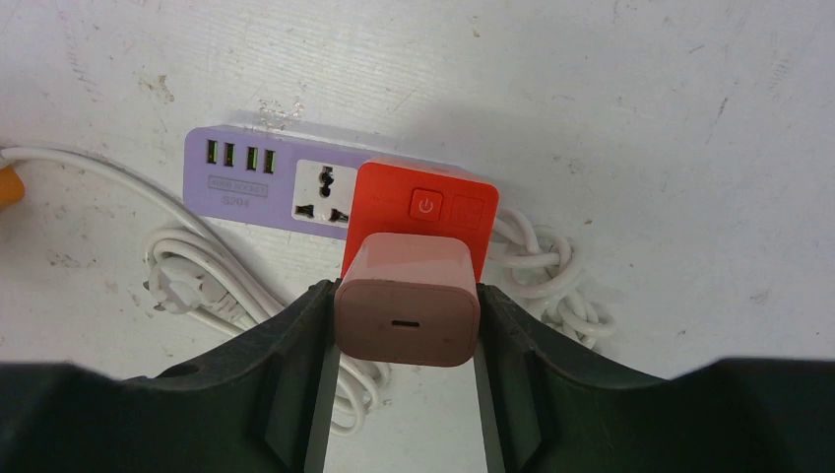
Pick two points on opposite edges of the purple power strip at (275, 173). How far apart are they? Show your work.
Actual size ≈ 5.0 cm
Edges: (267, 225), (282, 136)
Size in the image = √((282 − 267)² + (225 − 136)²) = 90 px
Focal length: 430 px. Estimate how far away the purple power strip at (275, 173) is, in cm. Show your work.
Depth = focal length × actual size / size in the image = 430 × 5.0 / 90 = 23.9 cm
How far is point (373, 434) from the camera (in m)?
0.312
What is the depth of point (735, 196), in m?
0.267
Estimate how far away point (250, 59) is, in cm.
24.5
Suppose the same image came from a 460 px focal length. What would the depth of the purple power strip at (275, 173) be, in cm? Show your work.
Depth = focal length × actual size / size in the image = 460 × 5.0 / 90 = 25.6 cm
